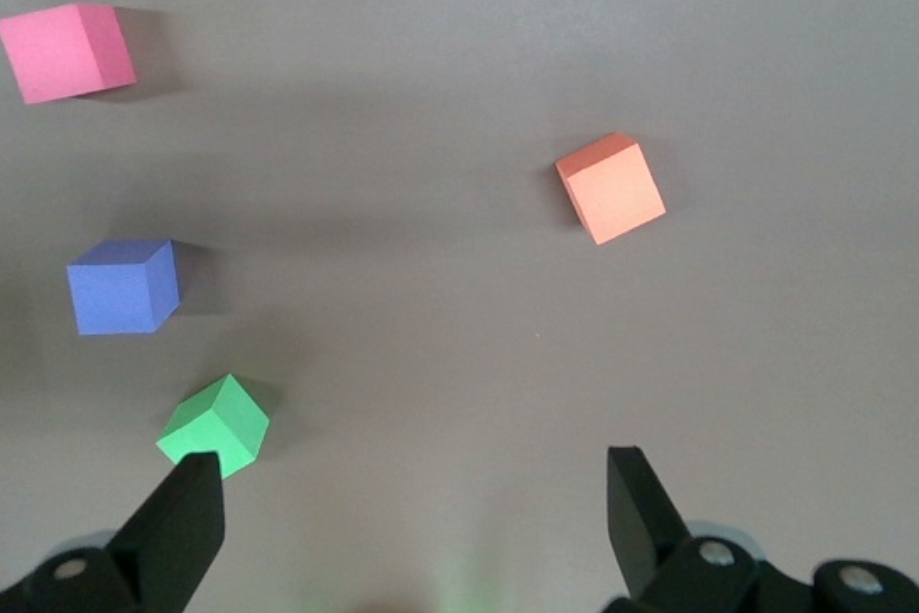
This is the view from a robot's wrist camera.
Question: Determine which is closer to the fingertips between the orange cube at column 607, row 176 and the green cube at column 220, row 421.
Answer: From the fingertips, the nearer of the orange cube at column 607, row 176 and the green cube at column 220, row 421 is the orange cube.

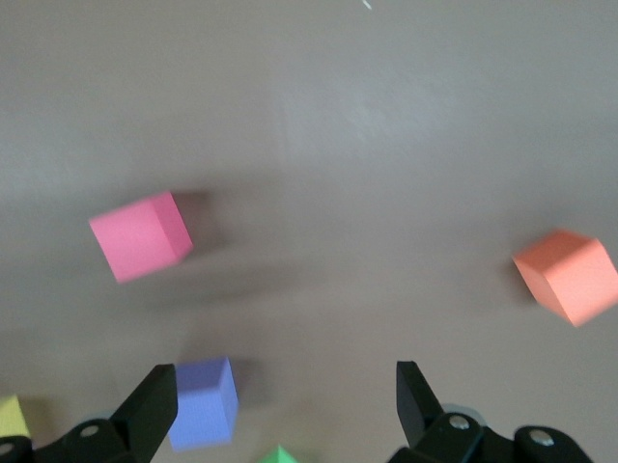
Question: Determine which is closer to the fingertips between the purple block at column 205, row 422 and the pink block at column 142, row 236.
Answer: From the fingertips, the nearer of the purple block at column 205, row 422 and the pink block at column 142, row 236 is the pink block.

